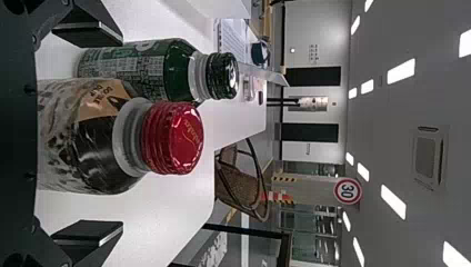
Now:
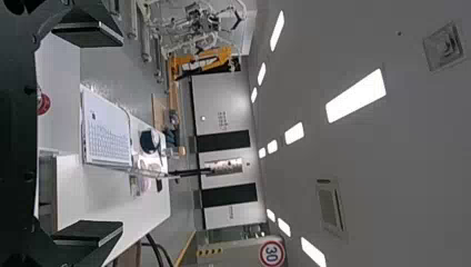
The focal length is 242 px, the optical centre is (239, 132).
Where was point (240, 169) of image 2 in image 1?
[324, 108]
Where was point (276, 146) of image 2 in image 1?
[372, 86]
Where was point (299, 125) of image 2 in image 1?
[411, 61]
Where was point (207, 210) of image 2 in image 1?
[285, 143]
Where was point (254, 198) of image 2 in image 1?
[335, 139]
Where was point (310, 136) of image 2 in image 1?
[423, 75]
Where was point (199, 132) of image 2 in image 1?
[286, 65]
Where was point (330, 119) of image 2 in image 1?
[461, 53]
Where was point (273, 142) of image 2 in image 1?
[370, 82]
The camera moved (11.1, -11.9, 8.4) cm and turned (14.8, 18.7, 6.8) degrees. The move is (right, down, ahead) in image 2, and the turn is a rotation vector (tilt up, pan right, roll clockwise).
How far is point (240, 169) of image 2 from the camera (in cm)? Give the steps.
In image 1: (324, 108)
Lens distortion: small
With the camera's turn undone = (324, 108) rotated by (-14.8, -18.7, -6.8) degrees = (242, 166)
Shift in y = 166 - 169 = -3 px, too small to triangulate
Estimated depth: about 1010.2 cm
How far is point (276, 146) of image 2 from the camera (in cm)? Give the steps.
In image 1: (372, 86)
Lens distortion: small
With the camera's turn undone = (372, 86) rotated by (-14.8, -18.7, -6.8) degrees = (278, 142)
Shift in y = 142 - 146 = -4 px, too small to triangulate
Estimated depth: about 701.5 cm
